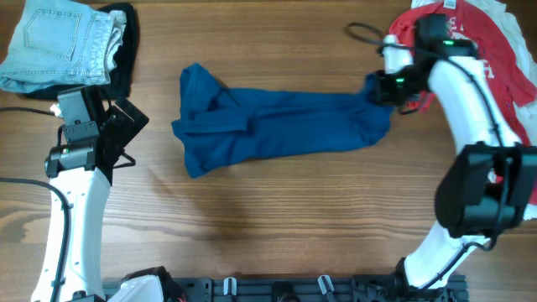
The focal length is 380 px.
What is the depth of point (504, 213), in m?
0.48
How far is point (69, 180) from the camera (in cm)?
49.7
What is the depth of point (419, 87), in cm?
69.7
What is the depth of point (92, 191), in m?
0.50
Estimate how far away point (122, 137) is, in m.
0.69
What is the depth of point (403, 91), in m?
0.73
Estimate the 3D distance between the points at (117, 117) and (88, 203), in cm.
25.4
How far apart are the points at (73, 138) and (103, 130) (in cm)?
5.7
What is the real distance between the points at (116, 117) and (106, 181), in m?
0.20
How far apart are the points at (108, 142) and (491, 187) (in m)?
0.53
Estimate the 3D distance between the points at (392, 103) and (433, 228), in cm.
27.9
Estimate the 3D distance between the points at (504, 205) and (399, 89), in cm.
31.6
